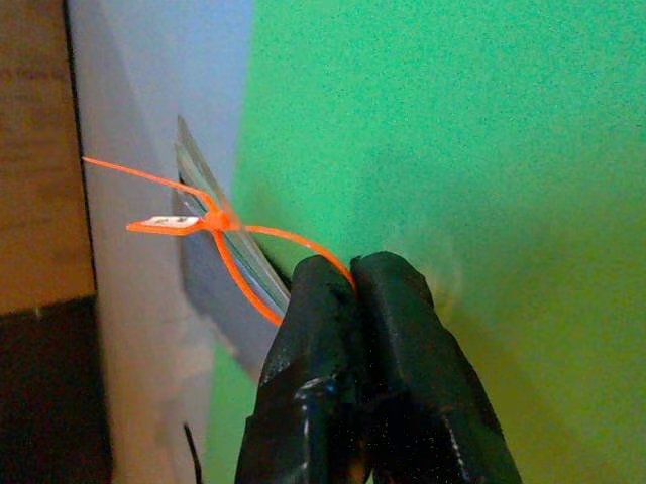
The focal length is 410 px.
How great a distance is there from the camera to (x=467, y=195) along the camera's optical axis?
92 mm

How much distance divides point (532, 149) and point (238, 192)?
12.2 cm

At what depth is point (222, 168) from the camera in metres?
0.184

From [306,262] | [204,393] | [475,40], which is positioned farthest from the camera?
[204,393]

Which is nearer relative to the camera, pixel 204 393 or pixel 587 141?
pixel 587 141

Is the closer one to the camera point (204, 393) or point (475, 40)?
point (475, 40)

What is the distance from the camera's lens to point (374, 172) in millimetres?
113

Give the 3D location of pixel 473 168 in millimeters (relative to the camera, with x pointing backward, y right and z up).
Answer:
(-90, 34, 15)

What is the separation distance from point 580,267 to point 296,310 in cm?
5.5

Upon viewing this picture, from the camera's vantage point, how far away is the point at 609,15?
0.068 m

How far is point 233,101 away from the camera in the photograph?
0.170 meters

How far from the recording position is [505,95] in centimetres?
8.2

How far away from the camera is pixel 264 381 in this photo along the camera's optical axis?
0.065m

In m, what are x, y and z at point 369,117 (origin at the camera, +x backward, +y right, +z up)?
(-0.111, 0.013, 0.033)

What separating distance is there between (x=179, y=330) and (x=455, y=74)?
0.260m

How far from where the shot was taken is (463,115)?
0.090 m

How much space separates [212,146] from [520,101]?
0.470 feet

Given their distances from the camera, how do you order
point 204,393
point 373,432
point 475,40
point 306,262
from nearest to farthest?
point 373,432 → point 475,40 → point 306,262 → point 204,393

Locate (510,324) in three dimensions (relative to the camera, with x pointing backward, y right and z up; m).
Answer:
(-0.089, 0.042, -0.019)

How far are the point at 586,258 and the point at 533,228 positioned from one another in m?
0.011

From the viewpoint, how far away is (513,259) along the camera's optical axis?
86 millimetres

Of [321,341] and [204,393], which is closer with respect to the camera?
[321,341]
